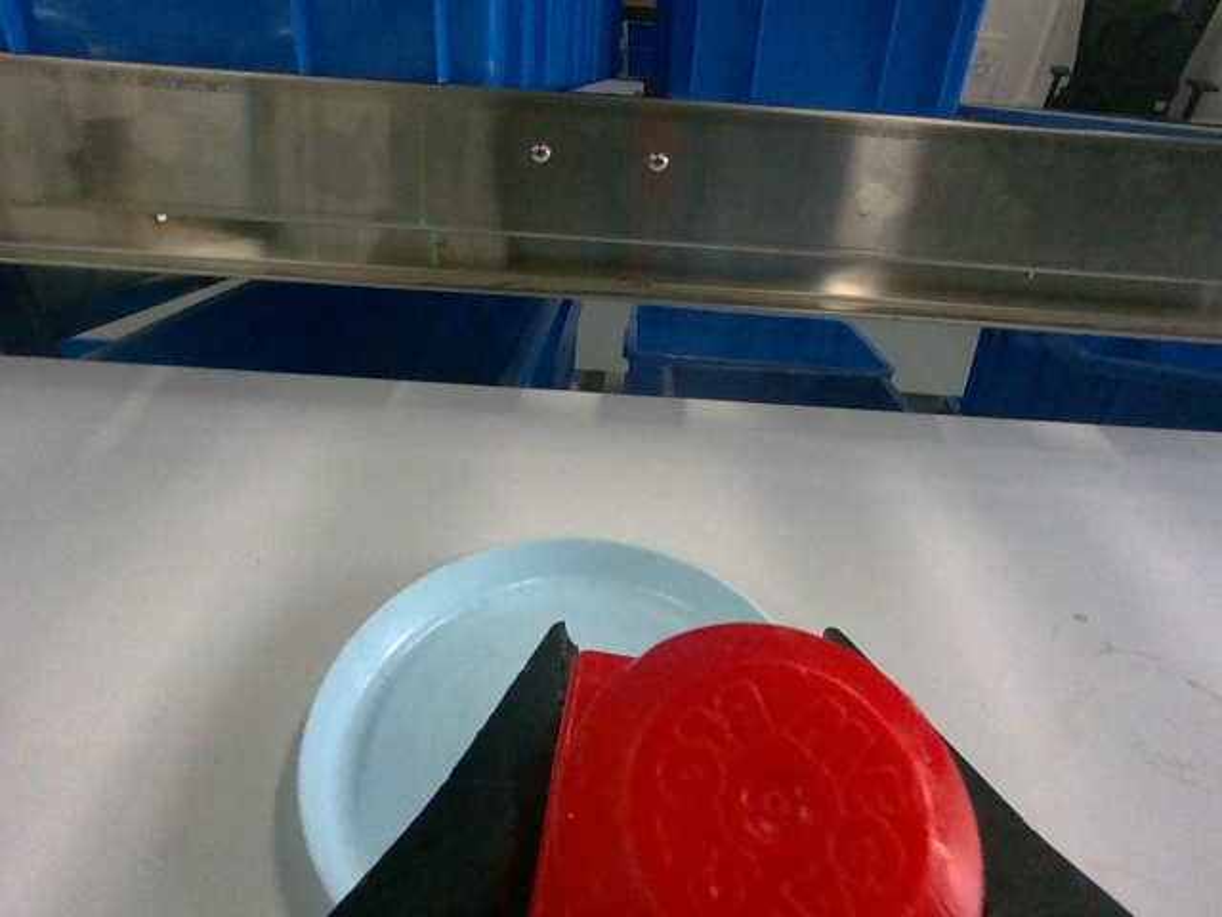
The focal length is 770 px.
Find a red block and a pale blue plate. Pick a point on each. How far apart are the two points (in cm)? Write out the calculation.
Red block: pixel (764, 784), depth ~ 6.2 cm
Pale blue plate: pixel (422, 669), depth ~ 30.5 cm
Offset in the image plane ~ 10.6 cm
Depth offset = 30.5 - 6.2 = 24.3 cm
Total distance = sqrt(offset in the image plane**2 + depth offset**2) = sqrt(10.6**2 + 24.3**2) = 26.5 cm
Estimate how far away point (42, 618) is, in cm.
32.3
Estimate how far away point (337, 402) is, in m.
0.47
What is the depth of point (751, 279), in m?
0.42
